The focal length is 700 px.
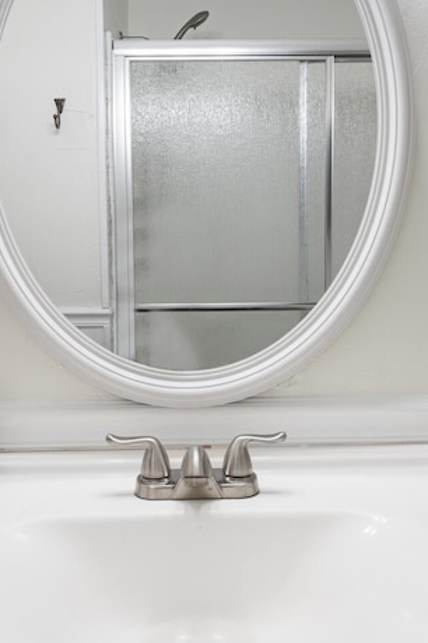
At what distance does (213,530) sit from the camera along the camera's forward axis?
83cm

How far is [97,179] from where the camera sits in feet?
3.19

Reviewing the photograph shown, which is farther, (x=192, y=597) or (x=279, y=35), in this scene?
(x=279, y=35)

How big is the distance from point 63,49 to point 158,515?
64 centimetres

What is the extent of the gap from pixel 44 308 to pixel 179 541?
38 centimetres

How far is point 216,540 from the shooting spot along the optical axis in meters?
0.83

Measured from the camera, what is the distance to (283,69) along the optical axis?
96 centimetres

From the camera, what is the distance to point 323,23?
3.17ft

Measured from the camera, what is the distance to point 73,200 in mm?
980

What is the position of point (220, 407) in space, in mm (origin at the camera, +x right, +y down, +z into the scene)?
(8, 121, 1010)

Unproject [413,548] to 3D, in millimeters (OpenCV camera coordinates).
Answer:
(213, 242, 774)

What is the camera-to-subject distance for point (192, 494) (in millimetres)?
863

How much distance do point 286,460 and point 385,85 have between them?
54 centimetres

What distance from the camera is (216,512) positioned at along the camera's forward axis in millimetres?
842

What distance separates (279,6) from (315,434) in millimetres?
607

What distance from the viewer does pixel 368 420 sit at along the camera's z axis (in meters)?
1.02

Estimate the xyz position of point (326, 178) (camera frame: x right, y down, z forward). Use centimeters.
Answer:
(16, -20, 99)

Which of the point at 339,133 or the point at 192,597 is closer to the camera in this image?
the point at 192,597

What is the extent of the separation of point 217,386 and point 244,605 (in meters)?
0.30

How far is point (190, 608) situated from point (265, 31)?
29.2 inches
